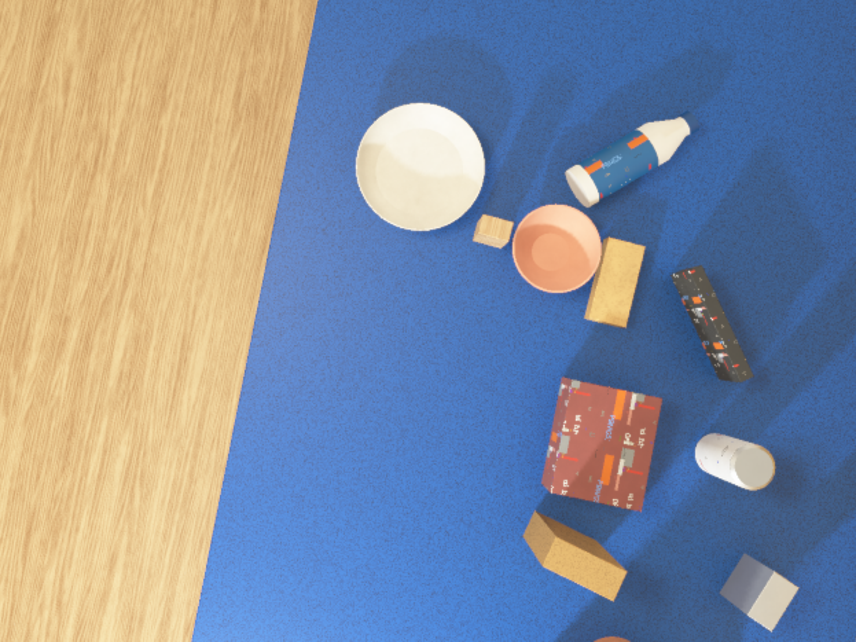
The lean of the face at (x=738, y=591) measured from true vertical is 0°.
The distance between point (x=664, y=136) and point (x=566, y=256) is 197 millimetres.
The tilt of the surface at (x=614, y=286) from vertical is 90°.
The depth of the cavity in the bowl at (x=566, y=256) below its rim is 47 millimetres.
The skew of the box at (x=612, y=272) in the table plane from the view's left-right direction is 75°.
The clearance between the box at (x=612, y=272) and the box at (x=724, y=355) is 48 millimetres.
